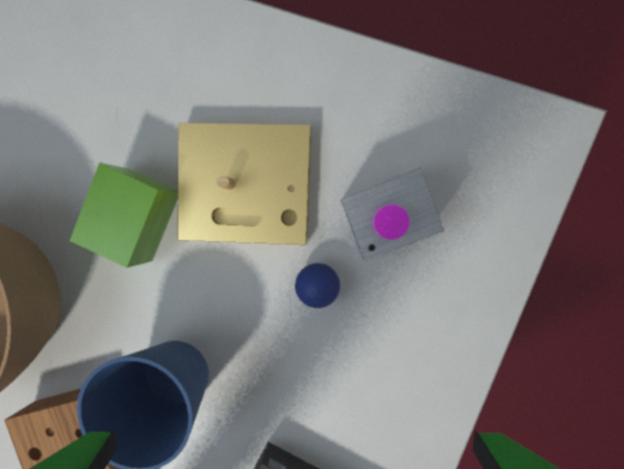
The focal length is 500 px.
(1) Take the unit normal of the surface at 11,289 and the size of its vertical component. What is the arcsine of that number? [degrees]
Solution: roughly 2 degrees
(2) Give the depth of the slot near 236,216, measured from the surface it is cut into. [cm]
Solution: roughly 1.1 cm
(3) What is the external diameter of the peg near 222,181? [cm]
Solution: roughly 1.0 cm
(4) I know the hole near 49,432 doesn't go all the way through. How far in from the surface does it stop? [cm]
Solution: roughly 0.5 cm
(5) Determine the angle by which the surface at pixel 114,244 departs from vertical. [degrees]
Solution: roughly 90 degrees
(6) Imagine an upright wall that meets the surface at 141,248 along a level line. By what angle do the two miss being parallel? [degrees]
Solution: roughly 0 degrees
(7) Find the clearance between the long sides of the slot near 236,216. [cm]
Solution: roughly 1.5 cm
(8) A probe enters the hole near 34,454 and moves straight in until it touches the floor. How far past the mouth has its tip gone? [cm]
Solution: roughly 1.1 cm
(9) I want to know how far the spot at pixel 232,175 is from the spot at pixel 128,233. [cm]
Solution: roughly 10.0 cm
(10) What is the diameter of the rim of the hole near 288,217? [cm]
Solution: roughly 1.4 cm
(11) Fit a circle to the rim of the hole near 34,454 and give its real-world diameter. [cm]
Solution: roughly 1.3 cm
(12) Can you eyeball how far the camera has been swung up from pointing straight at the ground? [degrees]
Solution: roughly 4 degrees
